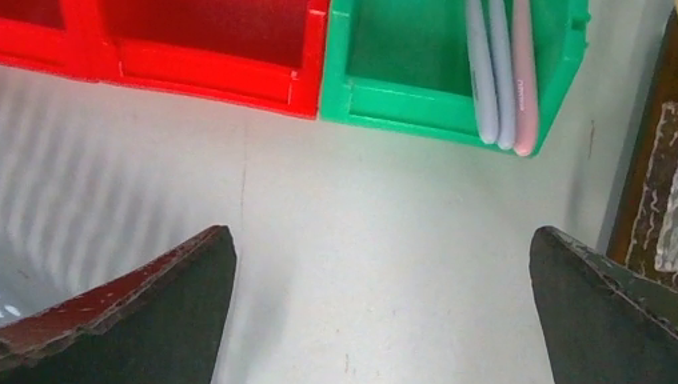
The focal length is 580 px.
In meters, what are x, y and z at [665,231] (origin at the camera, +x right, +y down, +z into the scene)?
(0.147, 0.018, 0.247)

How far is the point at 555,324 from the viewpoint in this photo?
12.7 centimetres

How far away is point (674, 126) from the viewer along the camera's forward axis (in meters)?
0.301

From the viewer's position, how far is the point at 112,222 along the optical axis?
0.337 meters

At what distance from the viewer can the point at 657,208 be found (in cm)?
29.7

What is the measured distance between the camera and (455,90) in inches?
13.03

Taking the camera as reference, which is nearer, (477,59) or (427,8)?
(477,59)

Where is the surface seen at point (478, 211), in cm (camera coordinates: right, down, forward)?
(8.2, 1.1, 33.1)

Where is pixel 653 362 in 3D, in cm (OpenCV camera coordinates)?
(4.5, 2.5, 8.0)

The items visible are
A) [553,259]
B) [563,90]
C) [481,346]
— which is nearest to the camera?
[553,259]

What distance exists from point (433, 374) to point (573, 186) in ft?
0.446

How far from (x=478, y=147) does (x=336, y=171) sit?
0.083m

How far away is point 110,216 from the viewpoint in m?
0.338

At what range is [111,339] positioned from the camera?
0.088 m

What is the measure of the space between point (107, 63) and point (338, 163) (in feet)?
0.439

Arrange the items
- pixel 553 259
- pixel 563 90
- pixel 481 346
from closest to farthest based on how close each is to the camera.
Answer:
pixel 553 259
pixel 563 90
pixel 481 346

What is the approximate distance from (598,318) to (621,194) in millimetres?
259

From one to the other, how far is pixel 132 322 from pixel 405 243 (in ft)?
0.810

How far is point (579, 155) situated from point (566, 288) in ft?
0.780

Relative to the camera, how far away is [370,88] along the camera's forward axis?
0.952ft

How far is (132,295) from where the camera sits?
0.099 metres

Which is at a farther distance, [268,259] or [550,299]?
[268,259]
